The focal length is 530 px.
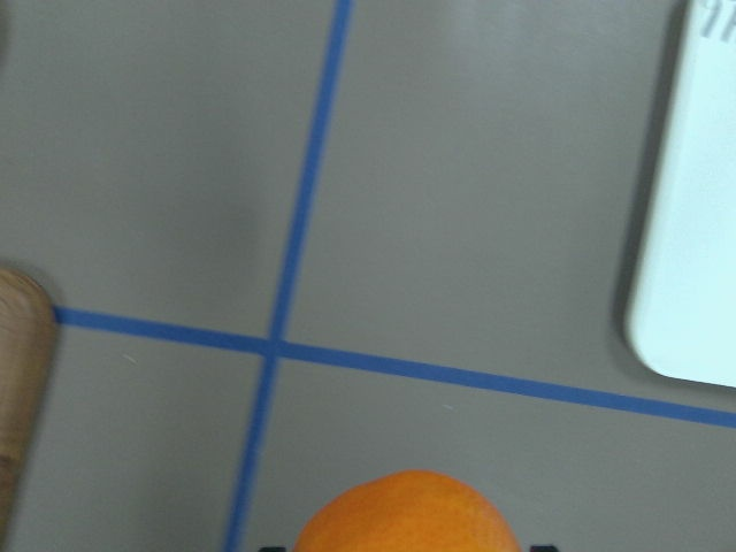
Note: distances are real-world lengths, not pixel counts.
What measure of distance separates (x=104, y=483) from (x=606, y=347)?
322mm

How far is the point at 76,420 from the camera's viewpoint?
1.016 feet

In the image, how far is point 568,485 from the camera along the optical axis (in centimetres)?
35.4

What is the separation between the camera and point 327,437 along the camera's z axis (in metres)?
0.330

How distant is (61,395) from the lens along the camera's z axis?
30.8 cm

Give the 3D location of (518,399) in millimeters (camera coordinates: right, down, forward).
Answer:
(96, 78, 344)

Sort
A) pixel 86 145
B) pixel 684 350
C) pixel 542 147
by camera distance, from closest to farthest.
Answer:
1. pixel 86 145
2. pixel 542 147
3. pixel 684 350

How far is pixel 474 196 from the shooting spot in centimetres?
32.9

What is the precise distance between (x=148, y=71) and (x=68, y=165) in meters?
0.069

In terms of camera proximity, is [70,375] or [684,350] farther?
[684,350]

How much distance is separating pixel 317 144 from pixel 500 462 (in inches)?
9.12

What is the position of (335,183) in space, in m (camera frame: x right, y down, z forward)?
(-0.020, -0.057, 0.319)

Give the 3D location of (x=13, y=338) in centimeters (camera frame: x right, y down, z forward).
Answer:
(-20.1, 3.4, 30.1)

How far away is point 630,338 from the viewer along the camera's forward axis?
0.350 m

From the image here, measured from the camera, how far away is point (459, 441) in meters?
0.341

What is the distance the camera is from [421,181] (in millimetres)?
325

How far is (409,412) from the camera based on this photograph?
1.101ft

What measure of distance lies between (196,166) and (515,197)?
19.2 centimetres

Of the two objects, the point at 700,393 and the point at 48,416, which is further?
the point at 700,393

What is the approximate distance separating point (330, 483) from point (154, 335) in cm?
14.0

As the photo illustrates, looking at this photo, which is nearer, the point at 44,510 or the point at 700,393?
the point at 44,510

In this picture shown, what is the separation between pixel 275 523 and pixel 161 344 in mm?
130

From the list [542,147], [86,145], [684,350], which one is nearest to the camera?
[86,145]
